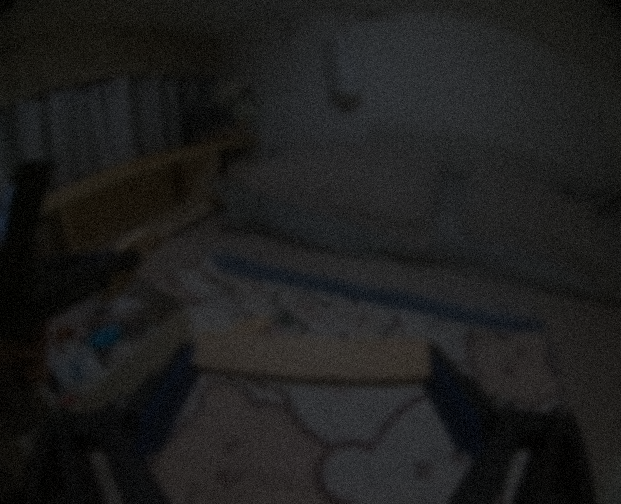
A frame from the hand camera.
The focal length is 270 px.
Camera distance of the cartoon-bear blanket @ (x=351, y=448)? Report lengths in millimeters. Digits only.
293
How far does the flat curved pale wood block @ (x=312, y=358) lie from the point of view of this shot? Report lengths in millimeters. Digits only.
96
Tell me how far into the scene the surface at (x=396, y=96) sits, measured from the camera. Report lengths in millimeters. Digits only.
976
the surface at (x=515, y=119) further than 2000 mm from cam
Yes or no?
No.
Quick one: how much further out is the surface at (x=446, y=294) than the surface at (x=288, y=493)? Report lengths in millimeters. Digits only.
416
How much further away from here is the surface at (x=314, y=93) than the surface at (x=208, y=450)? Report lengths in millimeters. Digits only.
822
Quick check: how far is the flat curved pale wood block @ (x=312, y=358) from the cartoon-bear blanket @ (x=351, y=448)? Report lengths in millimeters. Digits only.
308
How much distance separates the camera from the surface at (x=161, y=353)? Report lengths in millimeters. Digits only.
367
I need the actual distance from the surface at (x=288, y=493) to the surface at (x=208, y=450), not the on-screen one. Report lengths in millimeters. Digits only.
129
